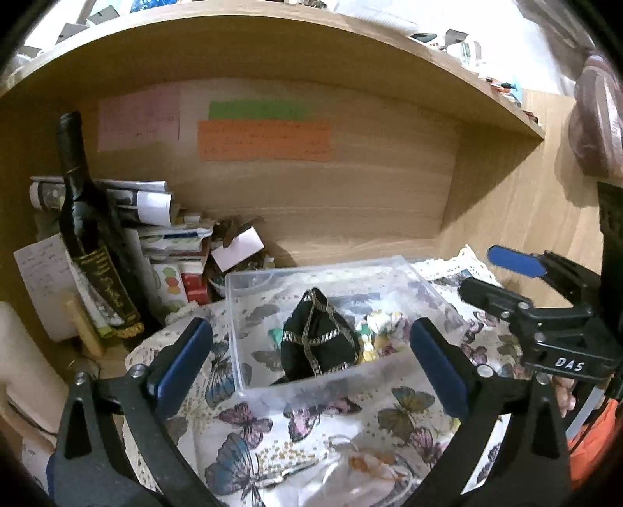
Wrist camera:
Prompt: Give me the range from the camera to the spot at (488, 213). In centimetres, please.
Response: Roughly 38.8 cm.

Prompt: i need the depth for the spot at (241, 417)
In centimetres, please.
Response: Roughly 19.0 cm.

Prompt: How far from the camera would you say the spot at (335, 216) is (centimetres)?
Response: Roughly 43.6 cm.

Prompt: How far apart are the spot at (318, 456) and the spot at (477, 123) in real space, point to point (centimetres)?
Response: Roughly 59.6 cm.

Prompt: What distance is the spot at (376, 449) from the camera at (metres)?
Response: Roughly 0.168 m.

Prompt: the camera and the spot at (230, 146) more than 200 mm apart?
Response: Yes.

